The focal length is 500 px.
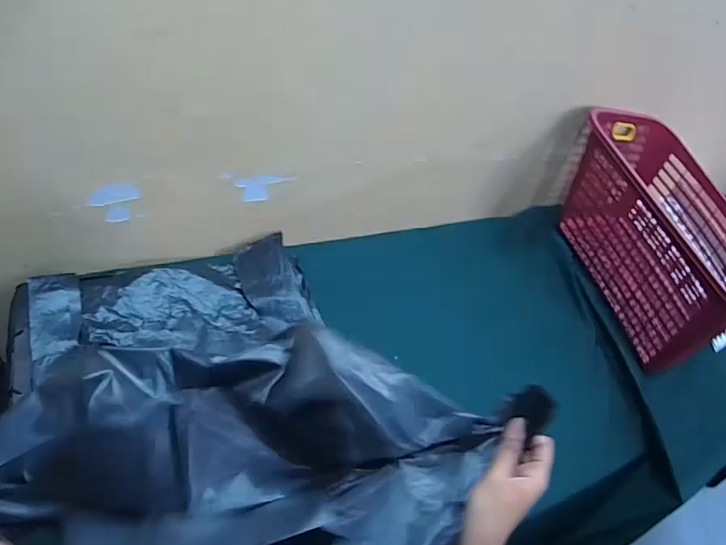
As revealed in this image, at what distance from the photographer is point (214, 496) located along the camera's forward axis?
1.054ft

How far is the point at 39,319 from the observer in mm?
714

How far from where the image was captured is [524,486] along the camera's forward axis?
1.306 ft

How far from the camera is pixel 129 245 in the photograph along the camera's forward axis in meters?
0.842

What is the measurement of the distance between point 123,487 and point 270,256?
0.672 meters

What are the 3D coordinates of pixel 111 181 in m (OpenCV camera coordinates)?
(-0.412, -0.159, 0.741)

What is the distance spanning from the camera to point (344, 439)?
36.6cm

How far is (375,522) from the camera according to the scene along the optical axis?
356mm

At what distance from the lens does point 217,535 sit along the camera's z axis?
31.0 cm

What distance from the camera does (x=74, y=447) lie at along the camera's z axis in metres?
0.296

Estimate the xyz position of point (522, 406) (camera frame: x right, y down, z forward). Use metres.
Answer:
(0.150, 0.115, 0.422)

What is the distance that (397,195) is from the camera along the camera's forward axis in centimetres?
98.2

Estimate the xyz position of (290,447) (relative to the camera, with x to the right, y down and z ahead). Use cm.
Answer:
(-4.9, 12.8, 34.5)
